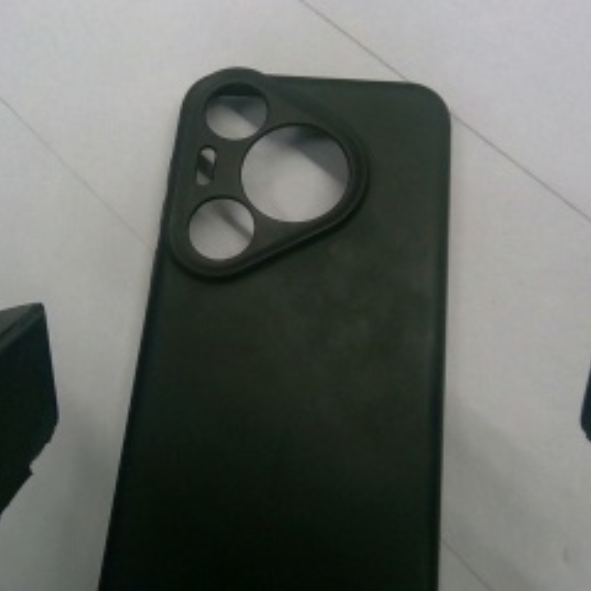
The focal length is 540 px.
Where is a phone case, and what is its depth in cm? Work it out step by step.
Pixel: (281, 478)
Opposite edges: (147, 328), (443, 335)
Size in pixels = sqrt((443 - 147)^2 + (335 - 328)^2) = 296 px
True size: about 7.5 cm
Distance = focal length * true size / size in pixels = 540 * 7.5 / 296 = 13.7 cm
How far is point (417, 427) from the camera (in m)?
0.13
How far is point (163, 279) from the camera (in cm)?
14.1
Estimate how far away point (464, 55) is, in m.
0.17
